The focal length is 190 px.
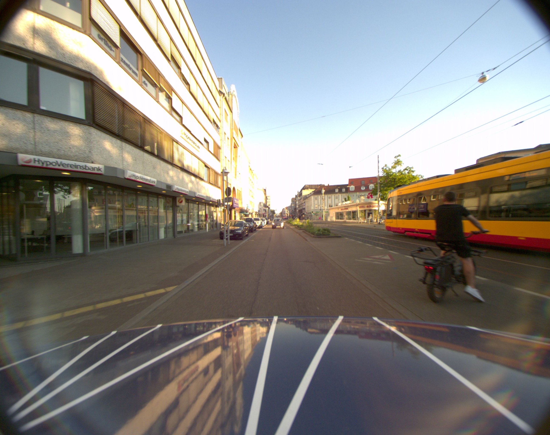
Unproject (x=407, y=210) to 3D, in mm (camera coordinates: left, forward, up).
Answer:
(-8256, 12182, 596)

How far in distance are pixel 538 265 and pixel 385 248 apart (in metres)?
4.16

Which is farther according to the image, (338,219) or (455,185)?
(338,219)

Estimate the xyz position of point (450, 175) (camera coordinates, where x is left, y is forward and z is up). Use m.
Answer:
(-8.13, 9.00, 2.03)

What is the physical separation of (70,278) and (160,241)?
6951 millimetres

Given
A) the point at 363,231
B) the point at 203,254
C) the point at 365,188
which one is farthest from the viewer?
the point at 365,188

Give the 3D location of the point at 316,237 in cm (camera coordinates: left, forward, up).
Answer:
(-268, 1267, -119)

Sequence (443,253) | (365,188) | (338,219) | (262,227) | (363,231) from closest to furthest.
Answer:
(443,253)
(363,231)
(262,227)
(338,219)
(365,188)

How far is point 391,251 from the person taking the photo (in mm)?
7940

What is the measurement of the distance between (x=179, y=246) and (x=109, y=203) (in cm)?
765

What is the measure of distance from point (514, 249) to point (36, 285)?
14.2 meters

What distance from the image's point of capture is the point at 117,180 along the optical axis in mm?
7246

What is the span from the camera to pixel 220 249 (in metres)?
10.2

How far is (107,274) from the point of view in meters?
5.79

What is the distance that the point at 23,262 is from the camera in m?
6.71

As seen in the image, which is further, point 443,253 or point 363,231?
point 363,231

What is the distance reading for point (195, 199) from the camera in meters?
14.7

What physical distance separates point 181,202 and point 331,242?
1070cm

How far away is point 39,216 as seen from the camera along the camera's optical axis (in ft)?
35.4

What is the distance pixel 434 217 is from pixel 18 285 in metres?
9.56

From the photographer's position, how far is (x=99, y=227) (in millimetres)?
8139

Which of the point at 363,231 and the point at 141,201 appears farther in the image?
the point at 363,231

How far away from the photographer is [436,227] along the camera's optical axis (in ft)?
11.0
